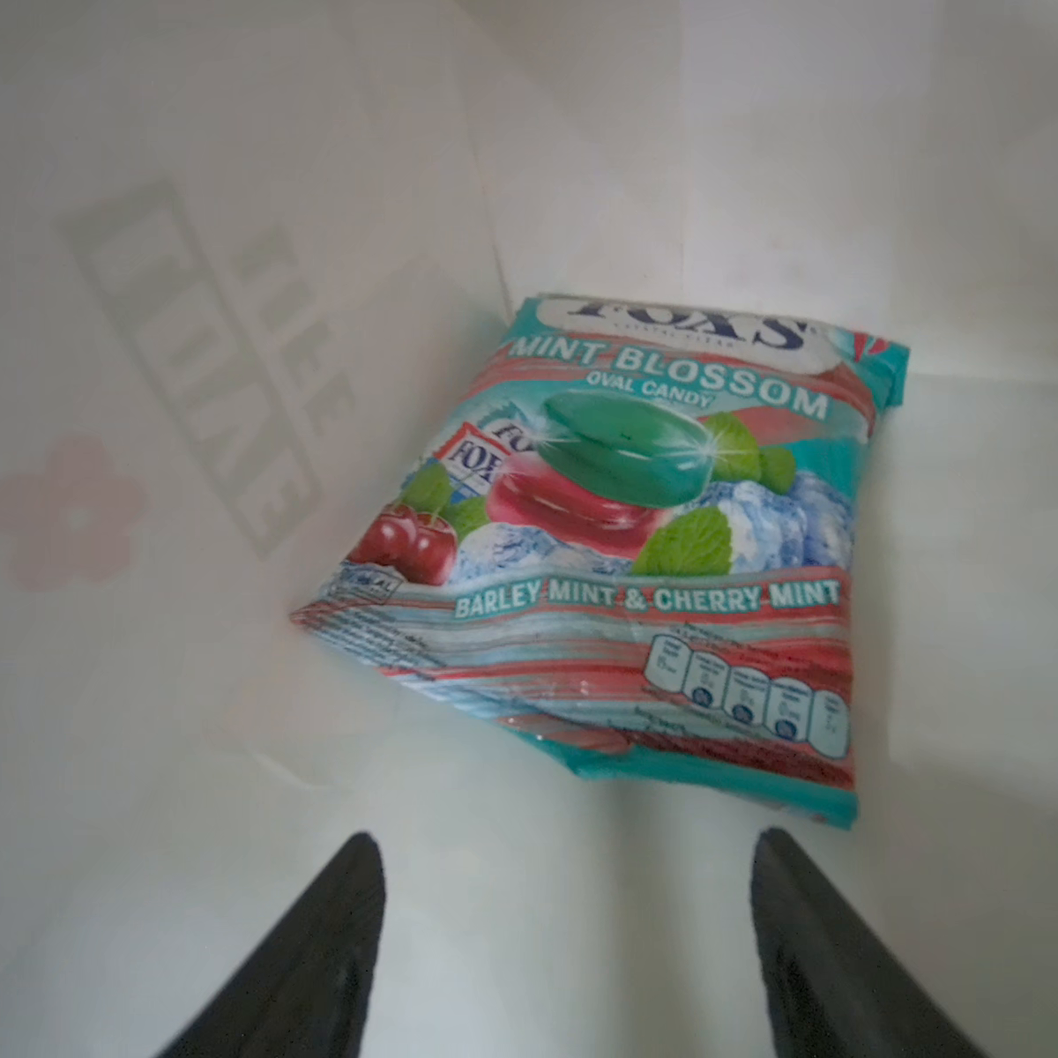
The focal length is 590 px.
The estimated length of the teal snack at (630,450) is 5.5 cm.
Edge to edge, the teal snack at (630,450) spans 3.5 cm.
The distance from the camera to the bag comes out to 17.7 cm.
